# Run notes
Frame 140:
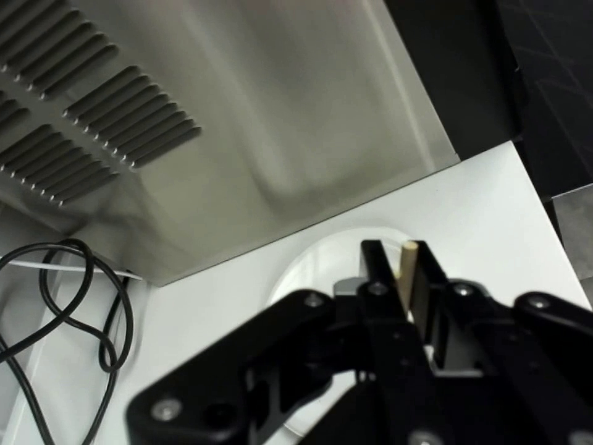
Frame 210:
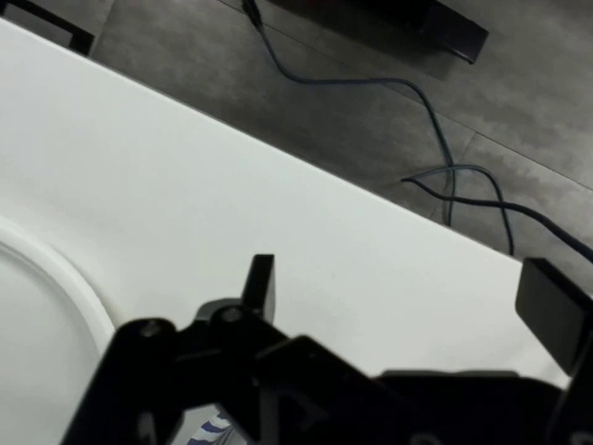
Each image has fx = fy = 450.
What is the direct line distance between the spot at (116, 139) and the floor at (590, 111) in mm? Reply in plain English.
Close to 1206 mm.
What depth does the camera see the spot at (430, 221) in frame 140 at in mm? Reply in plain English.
Close to 491 mm.
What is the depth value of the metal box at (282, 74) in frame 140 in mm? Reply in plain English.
Its depth is about 403 mm.
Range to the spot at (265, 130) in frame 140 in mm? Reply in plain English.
It's about 454 mm away.
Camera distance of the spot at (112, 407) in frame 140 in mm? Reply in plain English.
The spot at (112, 407) in frame 140 sits about 608 mm away.
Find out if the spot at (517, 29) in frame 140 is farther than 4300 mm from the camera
No
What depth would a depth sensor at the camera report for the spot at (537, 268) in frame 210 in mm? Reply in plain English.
143 mm, roughly.
